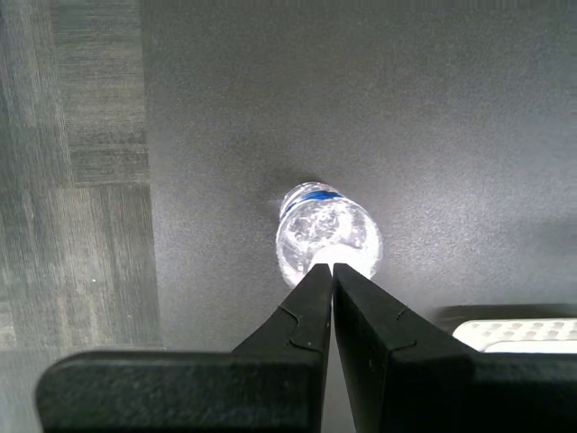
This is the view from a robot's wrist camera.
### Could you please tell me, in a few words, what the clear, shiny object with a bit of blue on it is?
A plastic bottle

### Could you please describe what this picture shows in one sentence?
A black gripper is seen from above, near a clear plastic bottle standing on a dark grey surface, with part of a white perforated object at the lower right and wood-look flooring at the left.

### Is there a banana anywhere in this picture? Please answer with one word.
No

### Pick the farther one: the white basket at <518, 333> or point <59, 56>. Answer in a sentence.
That's point <59, 56>.

